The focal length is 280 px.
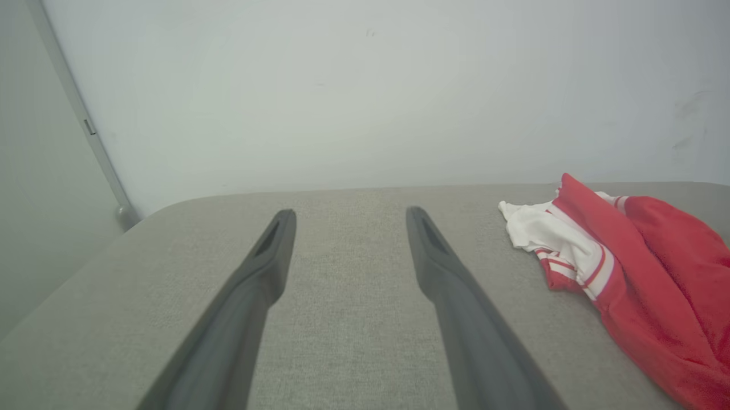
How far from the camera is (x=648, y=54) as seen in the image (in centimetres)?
55.6

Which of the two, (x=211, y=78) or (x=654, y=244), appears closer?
(x=654, y=244)

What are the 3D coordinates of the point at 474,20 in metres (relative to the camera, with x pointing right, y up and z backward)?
(0.218, 0.344, -0.539)

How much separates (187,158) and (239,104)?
20.0 centimetres

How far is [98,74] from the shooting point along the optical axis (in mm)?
586

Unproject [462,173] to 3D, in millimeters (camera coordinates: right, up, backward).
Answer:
(241, 52, -681)

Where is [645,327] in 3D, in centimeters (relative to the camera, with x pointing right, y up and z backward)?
(21.7, -10.3, -20.1)

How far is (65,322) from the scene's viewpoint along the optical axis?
0.26m

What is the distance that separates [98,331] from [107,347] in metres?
0.03

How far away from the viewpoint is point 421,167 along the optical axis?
0.67m

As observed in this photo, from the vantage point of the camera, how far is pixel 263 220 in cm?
40.7

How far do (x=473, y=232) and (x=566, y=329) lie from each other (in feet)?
0.48

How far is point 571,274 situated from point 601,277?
0.03 m

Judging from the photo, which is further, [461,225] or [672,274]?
[461,225]

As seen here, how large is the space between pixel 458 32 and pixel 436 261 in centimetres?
60.7

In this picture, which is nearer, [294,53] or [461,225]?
[461,225]

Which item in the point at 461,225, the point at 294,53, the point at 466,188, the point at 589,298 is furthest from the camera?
the point at 294,53

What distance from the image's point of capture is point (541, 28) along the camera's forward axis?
542 millimetres

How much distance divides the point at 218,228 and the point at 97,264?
15.3cm

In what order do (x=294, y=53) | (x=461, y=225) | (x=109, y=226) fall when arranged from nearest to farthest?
(x=461, y=225) < (x=294, y=53) < (x=109, y=226)

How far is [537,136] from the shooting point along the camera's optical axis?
0.64 metres

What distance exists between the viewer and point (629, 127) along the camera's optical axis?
2.049ft

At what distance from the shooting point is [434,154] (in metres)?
0.66
